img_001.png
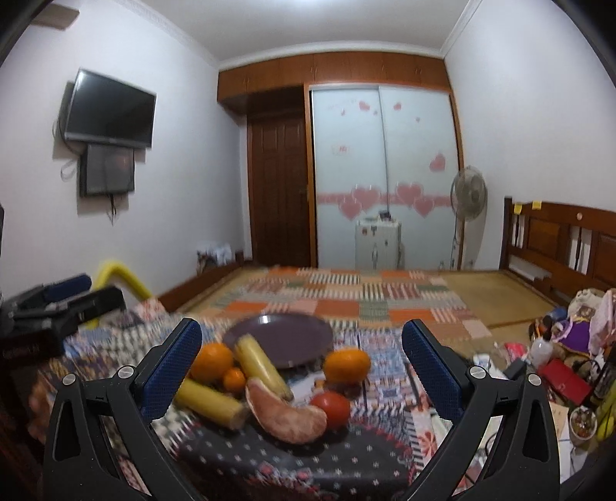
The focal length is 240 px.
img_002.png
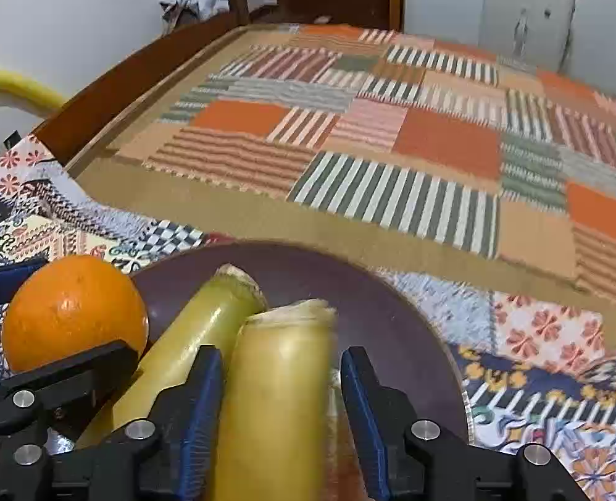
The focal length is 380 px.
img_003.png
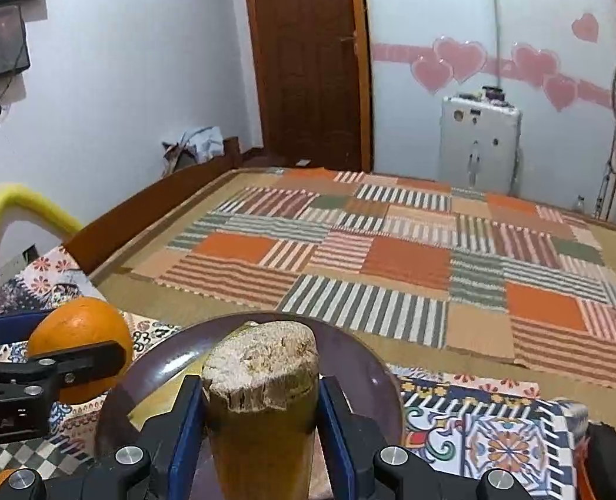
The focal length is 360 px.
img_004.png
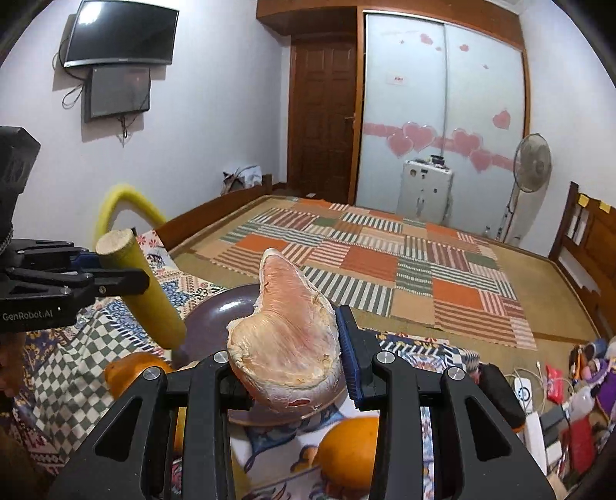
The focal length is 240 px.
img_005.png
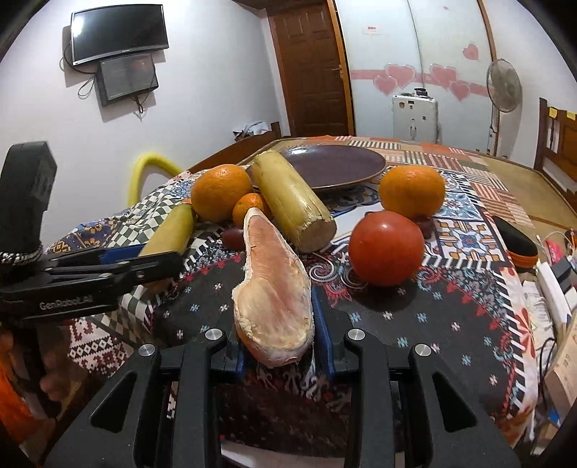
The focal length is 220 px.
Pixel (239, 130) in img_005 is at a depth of 6.5 feet.
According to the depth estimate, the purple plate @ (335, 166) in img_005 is 1.0 feet from the camera.
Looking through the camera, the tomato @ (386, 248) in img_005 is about 0.4 feet away.
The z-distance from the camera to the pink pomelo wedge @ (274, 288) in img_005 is 0.3 feet.
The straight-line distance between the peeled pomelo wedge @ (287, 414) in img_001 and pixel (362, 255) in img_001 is 5.9 feet.
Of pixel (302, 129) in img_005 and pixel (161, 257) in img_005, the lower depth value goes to pixel (161, 257) in img_005.
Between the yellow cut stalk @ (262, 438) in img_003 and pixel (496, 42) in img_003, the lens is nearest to the yellow cut stalk @ (262, 438) in img_003.
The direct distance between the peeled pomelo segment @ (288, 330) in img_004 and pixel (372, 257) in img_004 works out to 2.5 feet.
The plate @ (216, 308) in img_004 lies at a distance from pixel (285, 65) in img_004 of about 9.8 feet.
